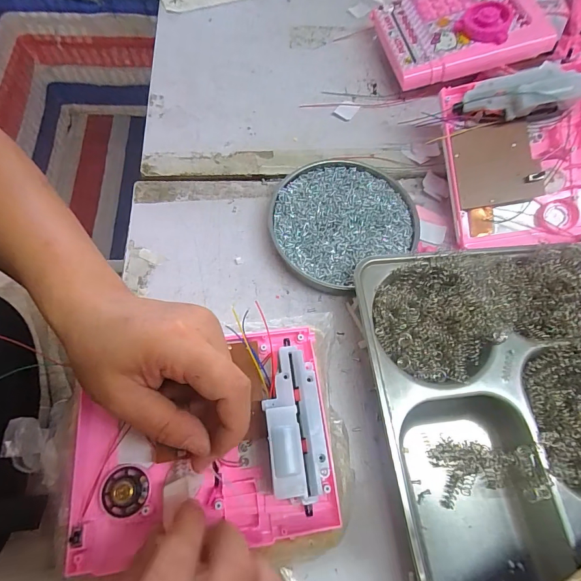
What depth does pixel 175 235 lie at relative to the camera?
0.346m

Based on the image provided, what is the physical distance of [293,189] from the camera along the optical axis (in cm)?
34.6

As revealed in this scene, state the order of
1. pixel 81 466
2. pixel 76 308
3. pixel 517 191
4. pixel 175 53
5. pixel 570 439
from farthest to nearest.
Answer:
pixel 175 53
pixel 517 191
pixel 570 439
pixel 81 466
pixel 76 308

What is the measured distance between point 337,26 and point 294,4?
0.067 m

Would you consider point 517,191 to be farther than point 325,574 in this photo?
Yes

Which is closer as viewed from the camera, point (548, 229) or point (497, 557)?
point (497, 557)

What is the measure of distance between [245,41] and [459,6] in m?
0.252

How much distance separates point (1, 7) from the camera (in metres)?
0.941

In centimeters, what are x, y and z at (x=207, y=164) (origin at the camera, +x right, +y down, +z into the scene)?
(-8.4, -12.8, 37.1)

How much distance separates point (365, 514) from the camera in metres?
0.269

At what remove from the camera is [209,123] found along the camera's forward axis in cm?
39.2

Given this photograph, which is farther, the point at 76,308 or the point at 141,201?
the point at 141,201

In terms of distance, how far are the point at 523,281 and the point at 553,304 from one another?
0.029 meters

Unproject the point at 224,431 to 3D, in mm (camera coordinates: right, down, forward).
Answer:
(-35, 75, 194)

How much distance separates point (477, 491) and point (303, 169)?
0.308 meters

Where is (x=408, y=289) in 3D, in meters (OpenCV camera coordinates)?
(0.096, -0.001, 0.295)

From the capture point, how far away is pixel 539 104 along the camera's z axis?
31.7 centimetres

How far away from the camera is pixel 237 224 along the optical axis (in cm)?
35.4

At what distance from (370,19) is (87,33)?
0.936 metres

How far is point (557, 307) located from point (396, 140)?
0.742 ft

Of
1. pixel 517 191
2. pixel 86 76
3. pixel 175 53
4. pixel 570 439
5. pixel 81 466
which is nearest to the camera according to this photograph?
pixel 81 466

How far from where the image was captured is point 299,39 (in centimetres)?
45.6

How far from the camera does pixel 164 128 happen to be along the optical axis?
385 millimetres
